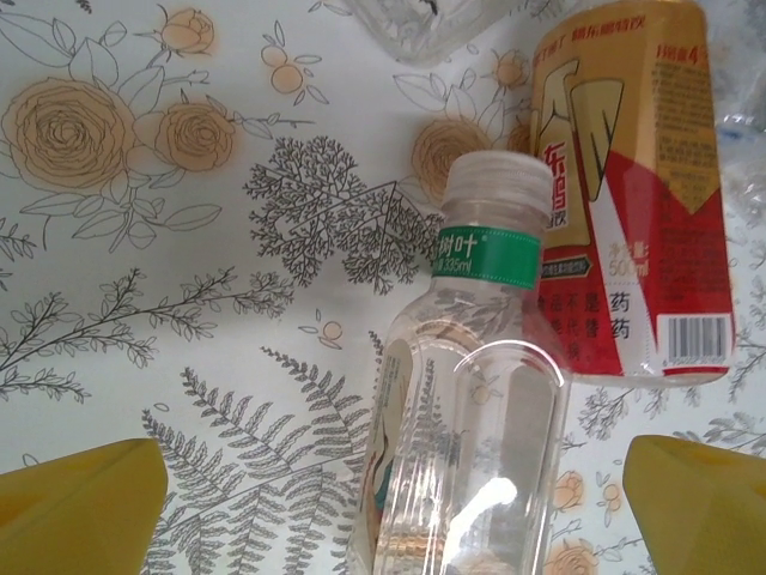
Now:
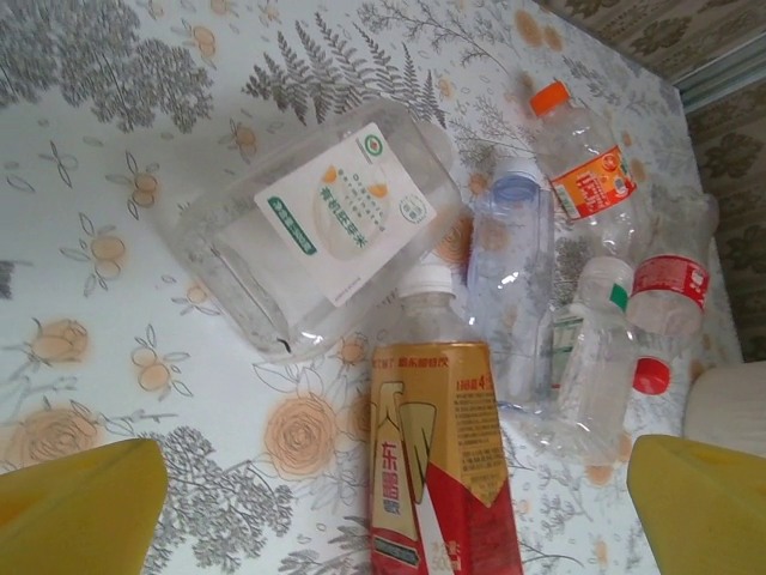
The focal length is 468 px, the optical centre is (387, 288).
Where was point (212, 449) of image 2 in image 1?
[354, 164]
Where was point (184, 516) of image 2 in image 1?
[331, 229]
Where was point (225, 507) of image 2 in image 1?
[373, 226]
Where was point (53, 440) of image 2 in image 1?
[195, 133]
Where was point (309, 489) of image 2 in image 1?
hidden
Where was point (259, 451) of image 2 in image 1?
[406, 172]
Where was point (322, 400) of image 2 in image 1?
[475, 125]
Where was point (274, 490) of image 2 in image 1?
[425, 217]
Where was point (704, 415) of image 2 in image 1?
out of view
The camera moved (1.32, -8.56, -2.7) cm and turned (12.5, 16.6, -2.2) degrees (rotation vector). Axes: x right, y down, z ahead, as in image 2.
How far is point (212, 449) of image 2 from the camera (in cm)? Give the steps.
Same point in image 1: (354, 164)
Lens distortion: small
Corrected for the turn = (354, 164) rotated by (-12.5, -16.6, 2.2) degrees = (217, 261)
Disparity in y = 261 - 449 = -188 px
Pixels from centre = 261 - 288 = -27 px
Depth = (focal length * move down - pixels from centre * move ahead) / disparity = (468 * (-8.56) - (-27) * (-2.7)) / (-188) = (-4006.08 - 72.9) / (-188) = -4078.98 / (-188) = 21.7 cm
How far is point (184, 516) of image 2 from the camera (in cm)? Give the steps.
Same point in image 1: (331, 229)
Lens distortion: small
Corrected for the turn = (331, 229) rotated by (-12.5, -16.6, 2.2) degrees = (185, 327)
Disparity in y = 327 - 516 = -189 px
Pixels from centre = 327 - 288 = 39 px
Depth = (focal length * move down - pixels from centre * move ahead) / disparity = (468 * (-8.56) - 39 * (-2.7)) / (-189) = (-4006.08 - (-105.3)) / (-189) = -3900.78 / (-189) = 20.6 cm
